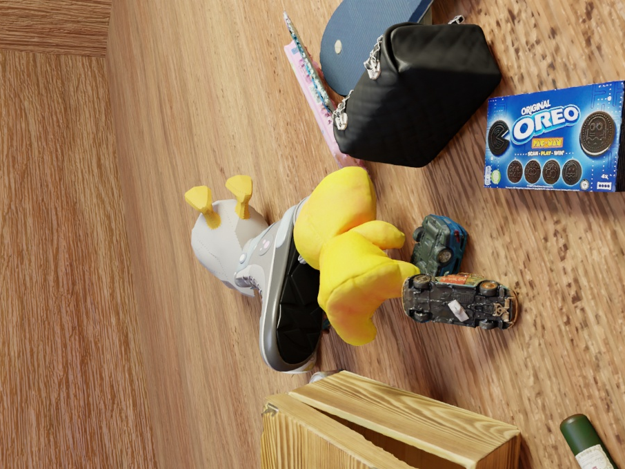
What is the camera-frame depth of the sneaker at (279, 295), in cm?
88.5
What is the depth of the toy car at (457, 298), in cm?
61.7
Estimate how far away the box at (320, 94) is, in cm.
81.2
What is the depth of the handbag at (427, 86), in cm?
62.9
